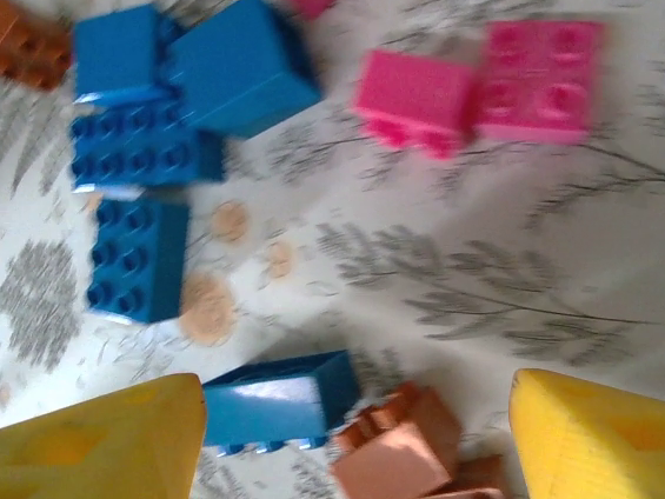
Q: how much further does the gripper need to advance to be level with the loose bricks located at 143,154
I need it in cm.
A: 10.0
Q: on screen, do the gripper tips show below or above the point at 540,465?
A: above
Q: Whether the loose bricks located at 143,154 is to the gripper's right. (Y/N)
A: N
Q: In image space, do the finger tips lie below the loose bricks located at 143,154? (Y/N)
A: Y
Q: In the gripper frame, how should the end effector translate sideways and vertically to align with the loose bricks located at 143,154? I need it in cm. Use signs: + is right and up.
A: [-8.0, 2.0]
